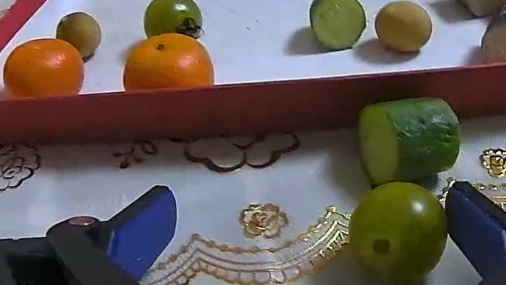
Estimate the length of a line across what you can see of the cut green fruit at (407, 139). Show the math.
Actual size ≈ 4.1 cm
Edges: (359, 146), (459, 133)
Size in pixels = √((459 - 359)² + (146 - 133)²) = 101 px
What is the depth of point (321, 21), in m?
0.266
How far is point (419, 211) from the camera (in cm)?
13.4
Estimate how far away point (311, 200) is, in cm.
18.9
